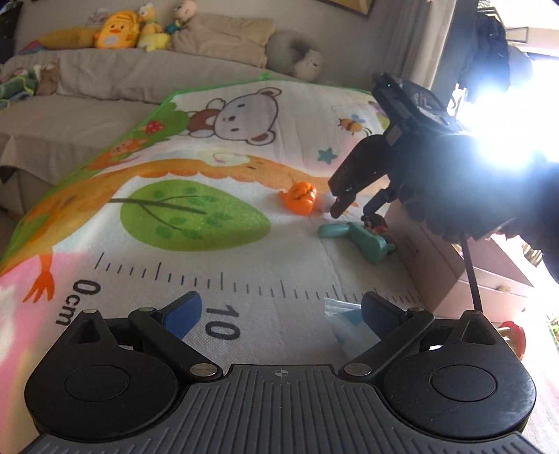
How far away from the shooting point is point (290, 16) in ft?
3.397

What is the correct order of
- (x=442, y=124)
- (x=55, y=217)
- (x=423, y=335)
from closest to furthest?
(x=423, y=335)
(x=442, y=124)
(x=55, y=217)

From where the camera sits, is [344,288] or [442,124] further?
[344,288]

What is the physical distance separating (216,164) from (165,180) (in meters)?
0.107

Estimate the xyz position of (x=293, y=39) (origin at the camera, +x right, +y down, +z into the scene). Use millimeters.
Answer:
(74, -950, 1048)

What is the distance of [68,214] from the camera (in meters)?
0.212

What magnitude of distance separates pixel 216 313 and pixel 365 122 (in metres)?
0.580

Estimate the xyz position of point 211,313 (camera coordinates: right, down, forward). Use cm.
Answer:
(-4.6, 5.7, 16.8)

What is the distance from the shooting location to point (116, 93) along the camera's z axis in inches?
38.73

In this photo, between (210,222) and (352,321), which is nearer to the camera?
(352,321)

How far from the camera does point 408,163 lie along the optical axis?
0.679ft

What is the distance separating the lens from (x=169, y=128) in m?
0.628

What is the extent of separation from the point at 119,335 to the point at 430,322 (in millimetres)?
119

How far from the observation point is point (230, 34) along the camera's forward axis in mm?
981

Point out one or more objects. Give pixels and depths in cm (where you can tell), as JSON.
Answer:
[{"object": "clear plastic packet", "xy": [344, 323]}, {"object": "teal toy", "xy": [353, 236], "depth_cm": 31.5}]

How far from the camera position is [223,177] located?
1.164 feet

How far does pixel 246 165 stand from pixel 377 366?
0.409m

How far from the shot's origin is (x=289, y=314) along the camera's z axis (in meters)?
0.190
